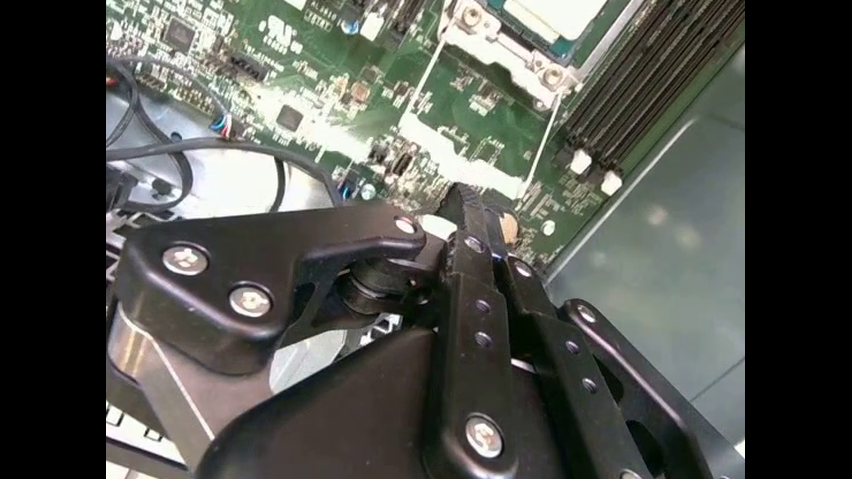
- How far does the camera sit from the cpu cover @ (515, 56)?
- 20.6 cm.
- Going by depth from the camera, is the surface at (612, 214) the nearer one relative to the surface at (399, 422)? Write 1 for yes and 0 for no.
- 0
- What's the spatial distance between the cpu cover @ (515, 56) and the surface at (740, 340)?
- 14.5 cm.
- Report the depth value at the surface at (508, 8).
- 19.7 cm.
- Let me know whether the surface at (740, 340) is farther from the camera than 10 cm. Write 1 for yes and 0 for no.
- 1
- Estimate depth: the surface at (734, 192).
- 17.5 cm.
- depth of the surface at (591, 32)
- 20.6 cm.
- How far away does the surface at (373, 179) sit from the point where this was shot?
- 24.1 cm.
